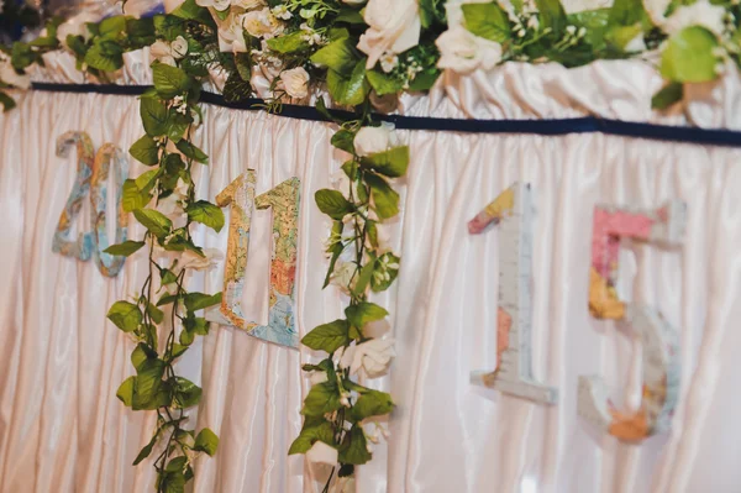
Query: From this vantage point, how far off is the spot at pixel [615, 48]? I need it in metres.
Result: 1.025 m.
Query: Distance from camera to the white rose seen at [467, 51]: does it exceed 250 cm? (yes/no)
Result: No.
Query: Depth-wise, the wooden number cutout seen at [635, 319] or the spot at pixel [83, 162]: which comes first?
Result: The wooden number cutout seen at [635, 319].
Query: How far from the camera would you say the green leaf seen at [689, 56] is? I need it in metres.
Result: 0.943 m.
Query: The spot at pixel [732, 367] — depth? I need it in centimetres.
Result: 99.1 cm.
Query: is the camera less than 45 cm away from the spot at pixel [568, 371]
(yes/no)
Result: No.
